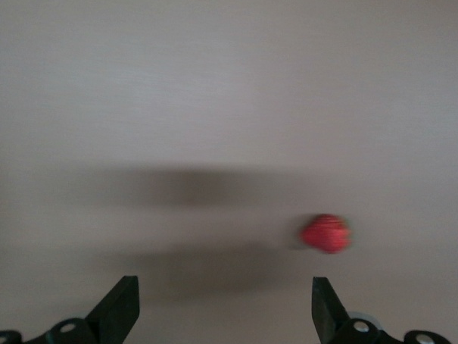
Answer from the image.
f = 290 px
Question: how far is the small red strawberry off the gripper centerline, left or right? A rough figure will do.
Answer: 0.08 m to the right

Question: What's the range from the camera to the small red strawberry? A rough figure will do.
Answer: approximately 0.24 m

